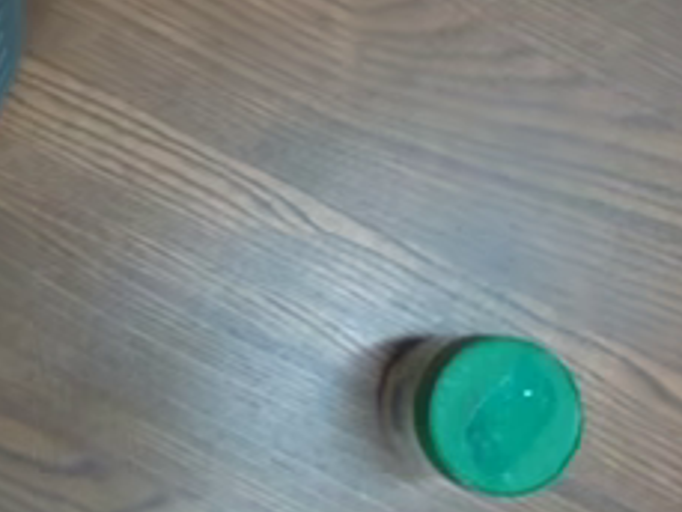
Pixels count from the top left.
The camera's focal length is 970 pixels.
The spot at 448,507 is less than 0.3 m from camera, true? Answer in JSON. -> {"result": false}
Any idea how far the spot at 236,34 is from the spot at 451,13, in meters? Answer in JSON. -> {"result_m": 0.112}
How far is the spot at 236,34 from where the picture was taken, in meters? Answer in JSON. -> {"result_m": 0.485}
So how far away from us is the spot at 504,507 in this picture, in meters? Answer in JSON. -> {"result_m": 0.489}
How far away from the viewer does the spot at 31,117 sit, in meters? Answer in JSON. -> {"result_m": 0.460}
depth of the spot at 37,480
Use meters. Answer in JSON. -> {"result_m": 0.445}
